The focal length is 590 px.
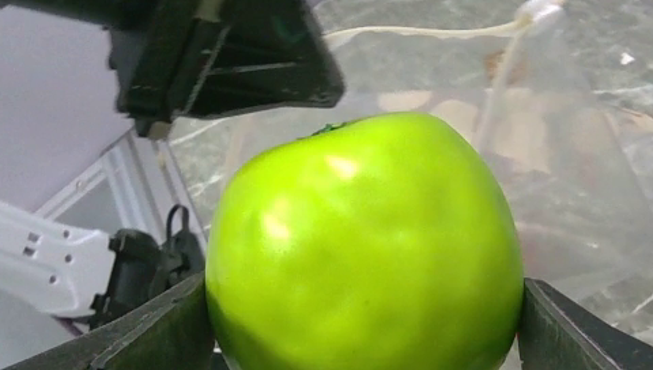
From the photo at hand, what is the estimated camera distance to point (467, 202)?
0.12m

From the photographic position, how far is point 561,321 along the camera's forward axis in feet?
0.34

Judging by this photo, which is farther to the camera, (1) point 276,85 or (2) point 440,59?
(2) point 440,59

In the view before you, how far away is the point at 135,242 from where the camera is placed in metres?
0.50

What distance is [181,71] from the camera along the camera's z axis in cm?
19.5

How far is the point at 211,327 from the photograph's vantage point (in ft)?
0.45

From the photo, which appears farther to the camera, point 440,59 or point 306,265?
point 440,59

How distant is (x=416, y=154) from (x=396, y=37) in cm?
55.2

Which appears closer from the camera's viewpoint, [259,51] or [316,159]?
[316,159]

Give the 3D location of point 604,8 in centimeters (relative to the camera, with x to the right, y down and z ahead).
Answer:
(26.3, -16.7, 53.9)

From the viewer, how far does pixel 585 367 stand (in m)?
0.09

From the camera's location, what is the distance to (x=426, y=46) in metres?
0.62

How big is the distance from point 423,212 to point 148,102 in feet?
0.37

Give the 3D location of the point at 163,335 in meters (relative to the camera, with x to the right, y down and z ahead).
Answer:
(-0.030, 0.028, 0.112)

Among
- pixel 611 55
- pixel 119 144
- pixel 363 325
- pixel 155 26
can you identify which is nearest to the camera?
pixel 363 325

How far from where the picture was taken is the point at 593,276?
42.9 centimetres

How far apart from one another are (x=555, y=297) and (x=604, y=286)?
35.5 centimetres

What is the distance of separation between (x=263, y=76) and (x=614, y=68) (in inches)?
15.54

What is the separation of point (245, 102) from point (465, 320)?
0.492 ft

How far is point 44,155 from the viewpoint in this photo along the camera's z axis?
76.8cm

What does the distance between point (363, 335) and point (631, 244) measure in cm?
37.6

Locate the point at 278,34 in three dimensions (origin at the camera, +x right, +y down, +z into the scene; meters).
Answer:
(-0.017, -0.054, 0.222)

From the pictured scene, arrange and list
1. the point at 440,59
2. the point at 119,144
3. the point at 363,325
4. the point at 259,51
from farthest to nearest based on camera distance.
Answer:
the point at 119,144 → the point at 440,59 → the point at 259,51 → the point at 363,325
